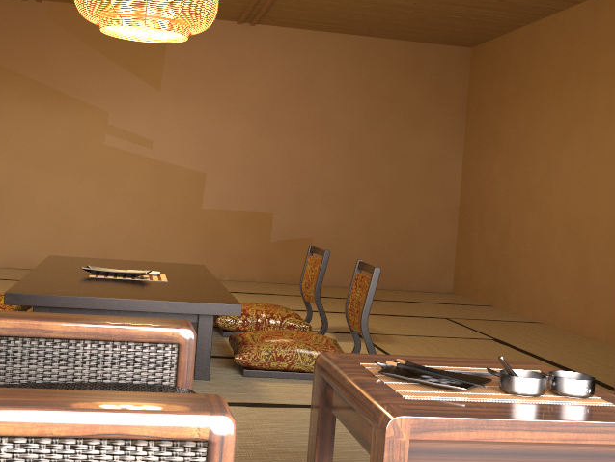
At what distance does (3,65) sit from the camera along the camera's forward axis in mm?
7793

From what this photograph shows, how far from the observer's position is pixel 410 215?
8655 mm

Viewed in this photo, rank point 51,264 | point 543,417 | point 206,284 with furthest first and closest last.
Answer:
point 51,264 > point 206,284 > point 543,417

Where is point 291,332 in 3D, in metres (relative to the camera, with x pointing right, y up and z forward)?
(-0.08, -0.51, 4.29)

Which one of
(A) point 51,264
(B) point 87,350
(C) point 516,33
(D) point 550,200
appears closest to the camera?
(B) point 87,350

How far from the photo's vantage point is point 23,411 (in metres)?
1.13

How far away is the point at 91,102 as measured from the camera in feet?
26.1

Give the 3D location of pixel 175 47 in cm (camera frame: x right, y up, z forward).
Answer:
(-126, 175, 810)

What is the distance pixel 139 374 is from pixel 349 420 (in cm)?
52

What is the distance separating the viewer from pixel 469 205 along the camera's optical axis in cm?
849

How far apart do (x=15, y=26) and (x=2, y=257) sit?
214 centimetres

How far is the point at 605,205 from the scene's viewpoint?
240 inches

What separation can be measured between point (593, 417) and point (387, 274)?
7178 mm

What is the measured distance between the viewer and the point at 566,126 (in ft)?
22.0

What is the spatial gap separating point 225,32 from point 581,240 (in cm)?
389

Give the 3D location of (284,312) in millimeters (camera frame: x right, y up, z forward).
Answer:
(-140, -489, 5143)

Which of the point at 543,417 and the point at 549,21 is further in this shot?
the point at 549,21

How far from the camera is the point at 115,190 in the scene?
26.4 feet

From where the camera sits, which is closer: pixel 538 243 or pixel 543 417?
pixel 543 417

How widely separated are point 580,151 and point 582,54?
2.44 feet

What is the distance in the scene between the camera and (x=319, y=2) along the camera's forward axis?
23.5ft

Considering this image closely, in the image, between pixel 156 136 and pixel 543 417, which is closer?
pixel 543 417

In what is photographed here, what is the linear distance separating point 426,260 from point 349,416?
7.17 meters
